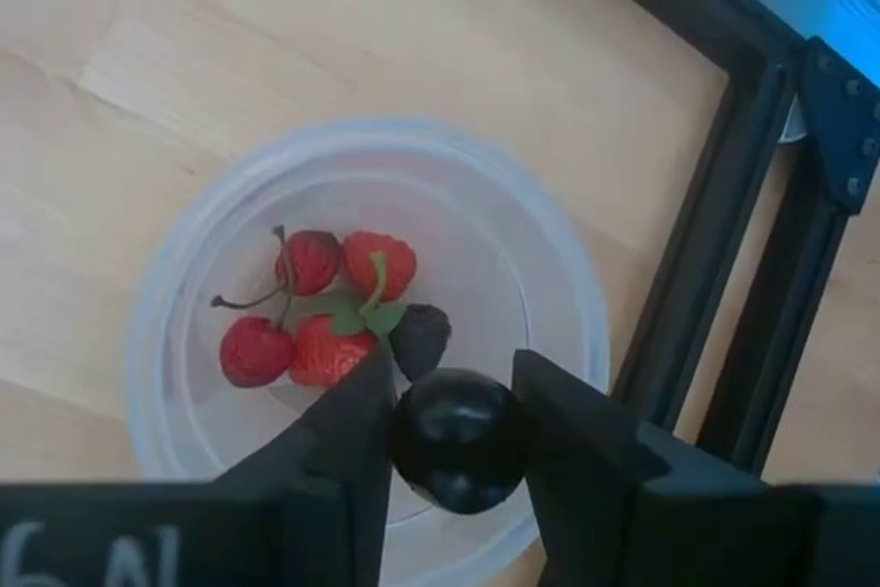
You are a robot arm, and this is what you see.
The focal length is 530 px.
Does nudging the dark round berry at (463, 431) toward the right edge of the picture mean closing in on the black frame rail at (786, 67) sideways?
yes
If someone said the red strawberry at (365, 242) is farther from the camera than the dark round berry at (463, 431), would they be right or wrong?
right
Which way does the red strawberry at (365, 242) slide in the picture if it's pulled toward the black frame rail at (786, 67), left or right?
right
